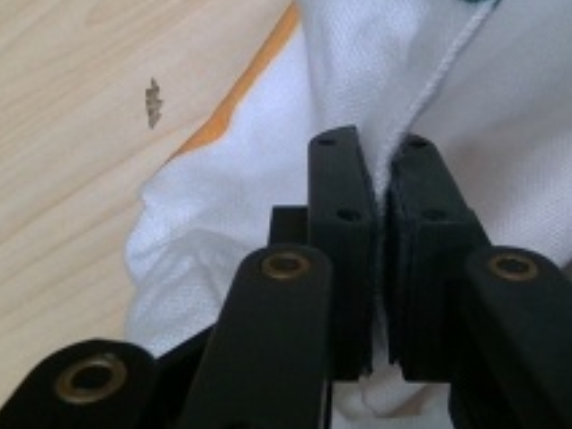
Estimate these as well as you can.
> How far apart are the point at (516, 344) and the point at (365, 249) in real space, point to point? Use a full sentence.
The point at (516, 344) and the point at (365, 249) sit about 2.8 centimeters from each other.
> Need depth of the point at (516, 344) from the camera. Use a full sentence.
The point at (516, 344) appears at a camera distance of 6.1 centimeters.
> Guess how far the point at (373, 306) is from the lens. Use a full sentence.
From the lens, the point at (373, 306) is about 9.2 centimeters away.
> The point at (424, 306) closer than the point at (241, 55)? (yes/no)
Yes.
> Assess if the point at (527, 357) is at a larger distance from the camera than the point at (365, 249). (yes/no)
No.
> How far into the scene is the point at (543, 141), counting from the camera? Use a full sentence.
The z-distance from the camera to the point at (543, 141) is 12.3 centimeters.
